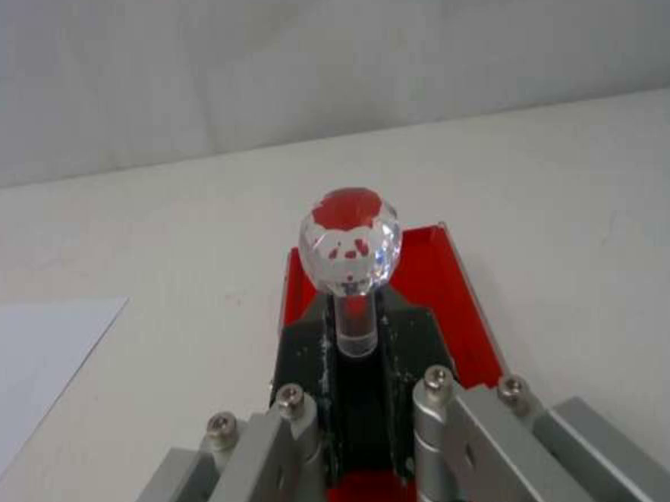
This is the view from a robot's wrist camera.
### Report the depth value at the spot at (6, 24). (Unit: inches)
Looks like 13.1 inches.

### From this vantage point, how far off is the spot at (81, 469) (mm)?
Roughly 148 millimetres.

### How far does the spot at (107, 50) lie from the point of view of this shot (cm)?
Approximately 33.6 centimetres.

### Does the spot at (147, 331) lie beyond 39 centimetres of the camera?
No

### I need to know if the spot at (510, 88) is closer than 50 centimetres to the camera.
Yes

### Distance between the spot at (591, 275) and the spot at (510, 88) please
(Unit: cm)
About 19.2 centimetres apart.

